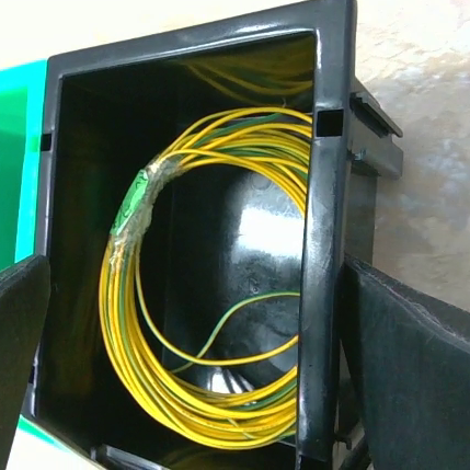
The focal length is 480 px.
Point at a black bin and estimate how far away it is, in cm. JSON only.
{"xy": [231, 245], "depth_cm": 22.0}
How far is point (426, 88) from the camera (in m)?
0.184
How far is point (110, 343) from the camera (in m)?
0.199
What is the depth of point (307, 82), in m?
0.165
